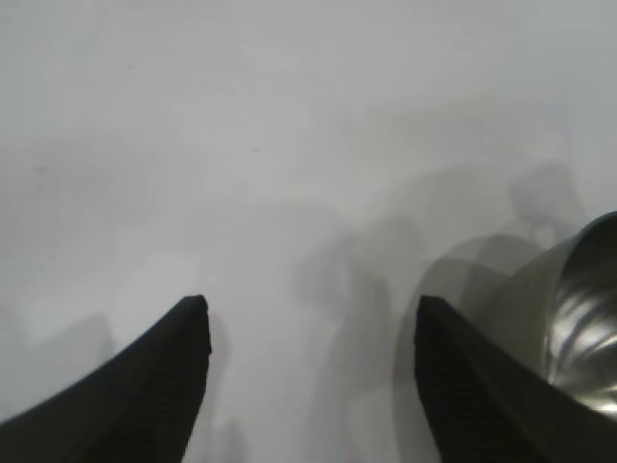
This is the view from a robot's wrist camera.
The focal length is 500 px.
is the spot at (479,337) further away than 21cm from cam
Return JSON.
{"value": false}
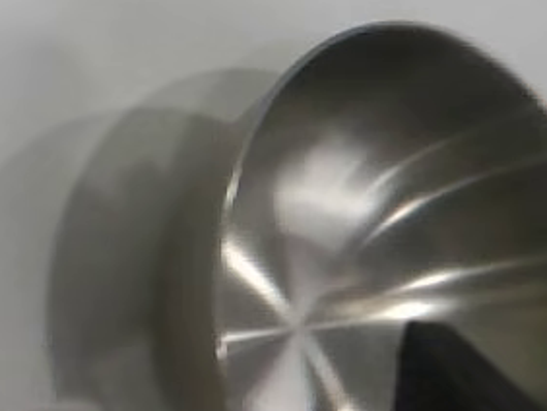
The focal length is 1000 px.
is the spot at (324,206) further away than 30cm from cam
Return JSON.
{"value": true}
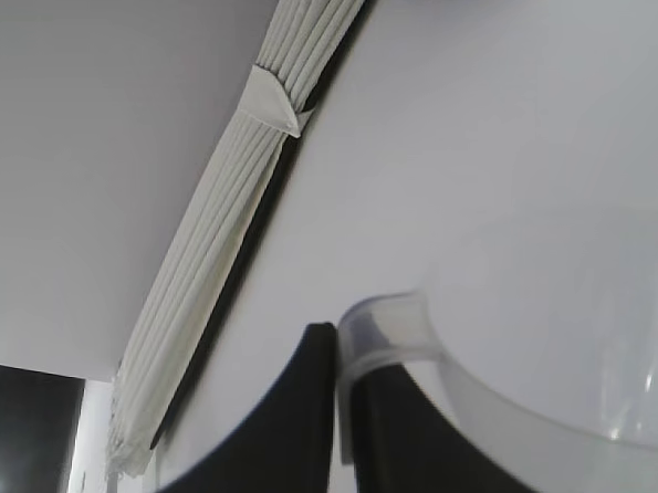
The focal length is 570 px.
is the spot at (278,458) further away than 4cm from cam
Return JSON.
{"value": true}
